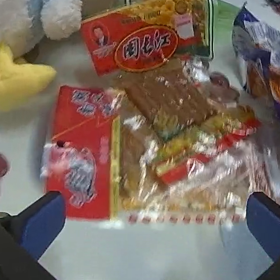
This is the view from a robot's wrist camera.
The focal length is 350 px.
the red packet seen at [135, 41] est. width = 2 inches.
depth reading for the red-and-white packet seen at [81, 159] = 9 inches.
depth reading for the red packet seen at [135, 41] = 10 inches.
